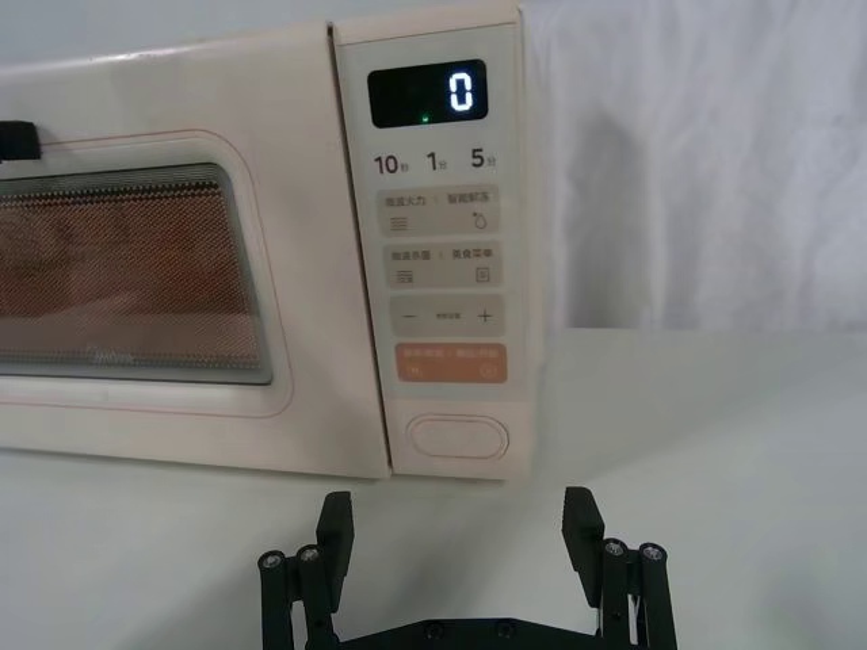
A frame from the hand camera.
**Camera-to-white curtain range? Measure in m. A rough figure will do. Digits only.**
0.52

